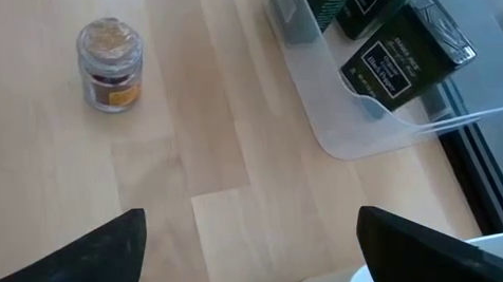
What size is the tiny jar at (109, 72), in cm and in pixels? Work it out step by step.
Physical size ≈ 6.4 cm
Edges: (109, 18), (109, 112)
Size in pixels = 112 - 18 = 94 px
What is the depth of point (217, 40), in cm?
29.6
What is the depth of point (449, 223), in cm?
28.9
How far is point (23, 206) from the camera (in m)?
0.216
